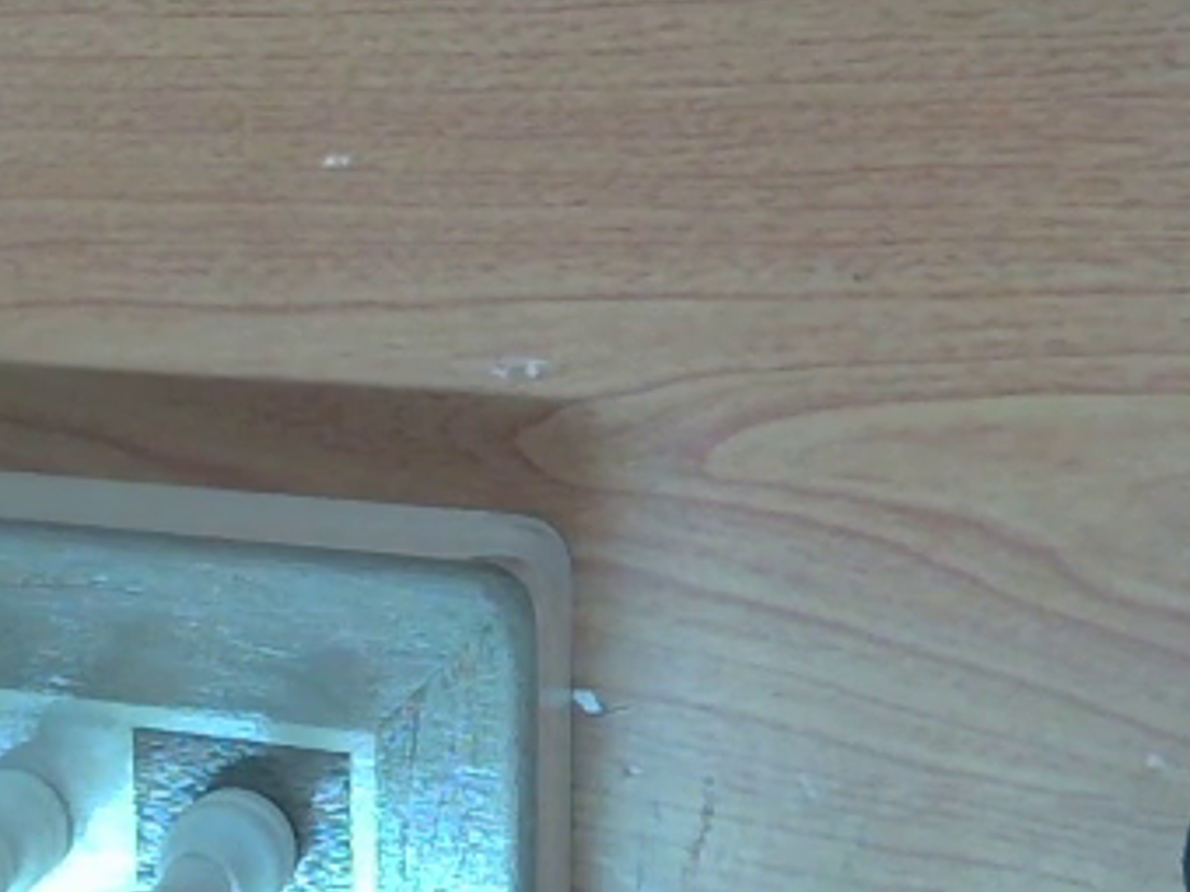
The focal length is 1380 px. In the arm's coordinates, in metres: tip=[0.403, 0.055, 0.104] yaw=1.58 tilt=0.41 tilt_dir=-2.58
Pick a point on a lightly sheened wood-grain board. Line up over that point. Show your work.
Lightly sheened wood-grain board: pixel (869, 36)
Going straight down, the gripper lands at: (702, 465)
Error right in the image ~ 0.020 m
Error up in the image ~ 0.057 m
Image right, in the arm's axes = (cos(yaw), sin(yaw)) = (cos(1.58), sin(1.58)) = (-0.009, 1.000)
Image up, in the arm's axes = (-sin(yaw), cos(yaw)) = (-1.000, -0.009)
Move = error right * image right + error up * image up = 0.020 * (-0.009, 1.000) + 0.057 * (-1.000, -0.009) = (-0.057, 0.019) m
Goal = tip + move = (0.403, 0.055) + (-0.057, 0.019) = (0.346, 0.074) m
Distance to move = sqrt((-0.057)**2 + 0.019**2) = 0.060 m
Lined up before moving (within 0.02 m)? 0.060 >= 0.02, so no
